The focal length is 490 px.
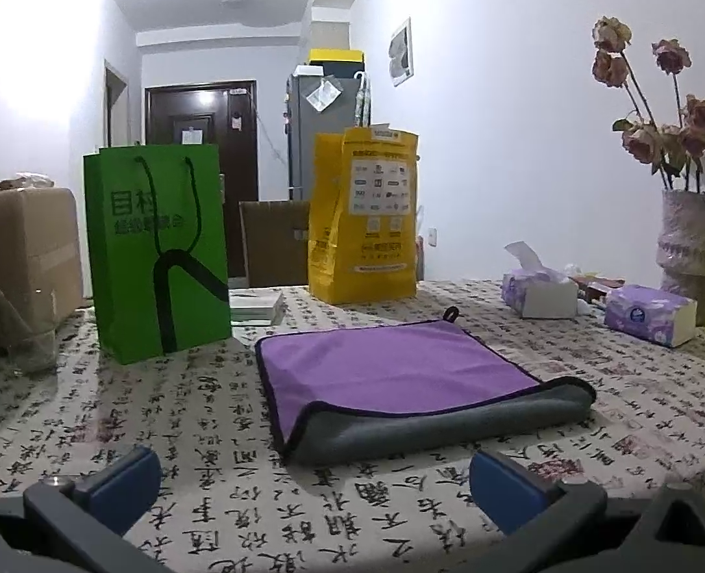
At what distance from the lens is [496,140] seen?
167.3 centimetres

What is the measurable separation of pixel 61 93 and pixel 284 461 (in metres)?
3.085

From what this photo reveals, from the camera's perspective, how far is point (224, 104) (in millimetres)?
4701

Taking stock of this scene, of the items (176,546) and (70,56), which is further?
(70,56)

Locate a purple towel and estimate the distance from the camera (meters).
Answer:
(384, 371), 0.527 meters

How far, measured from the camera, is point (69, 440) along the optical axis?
1.174 ft

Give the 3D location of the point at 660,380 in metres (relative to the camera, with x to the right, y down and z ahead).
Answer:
(0.377, 0.103, 0.495)

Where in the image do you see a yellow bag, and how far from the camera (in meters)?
[365, 218], 0.822 meters

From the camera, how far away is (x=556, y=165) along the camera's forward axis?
52.09 inches

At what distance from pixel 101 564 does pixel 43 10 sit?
357.1 cm

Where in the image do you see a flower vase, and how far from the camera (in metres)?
(686, 238), 0.714 metres

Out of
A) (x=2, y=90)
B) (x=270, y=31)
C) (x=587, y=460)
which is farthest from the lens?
(x=270, y=31)

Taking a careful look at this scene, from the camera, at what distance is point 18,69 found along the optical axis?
92.67 inches

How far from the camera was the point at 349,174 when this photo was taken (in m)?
0.809

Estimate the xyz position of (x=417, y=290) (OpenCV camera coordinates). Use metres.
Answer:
(0.133, 0.008, 0.983)

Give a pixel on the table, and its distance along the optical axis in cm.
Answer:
[202,453], 35.6 cm

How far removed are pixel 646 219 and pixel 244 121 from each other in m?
4.461

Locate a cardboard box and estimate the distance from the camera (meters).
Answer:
[27,251], 0.546 meters

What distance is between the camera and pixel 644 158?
0.665 meters

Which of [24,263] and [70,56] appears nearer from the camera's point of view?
[24,263]

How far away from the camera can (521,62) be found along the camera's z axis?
1.427 meters

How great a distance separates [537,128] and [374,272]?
0.900 m

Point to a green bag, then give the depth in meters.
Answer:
(163, 244), 0.577 meters
